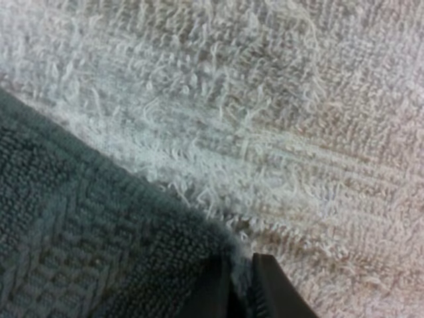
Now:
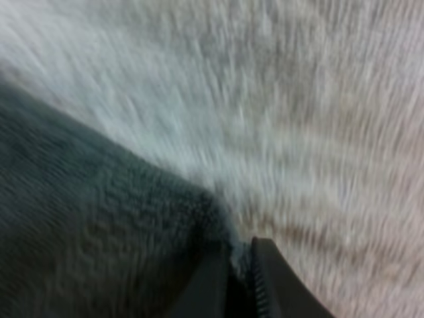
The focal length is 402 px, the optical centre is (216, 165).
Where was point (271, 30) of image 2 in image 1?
out of view
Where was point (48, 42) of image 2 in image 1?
out of view
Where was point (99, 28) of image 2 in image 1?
out of view
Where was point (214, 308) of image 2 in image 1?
on the gripper
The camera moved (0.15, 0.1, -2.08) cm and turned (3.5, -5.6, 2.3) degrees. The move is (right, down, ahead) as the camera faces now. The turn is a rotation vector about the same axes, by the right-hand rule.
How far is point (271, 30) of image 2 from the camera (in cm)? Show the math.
In image 1: out of view, so can't triangulate
Estimated depth ≈ 12.6 cm
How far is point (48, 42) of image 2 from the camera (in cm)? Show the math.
In image 1: out of view, so can't triangulate
Estimated depth ≈ 11.9 cm
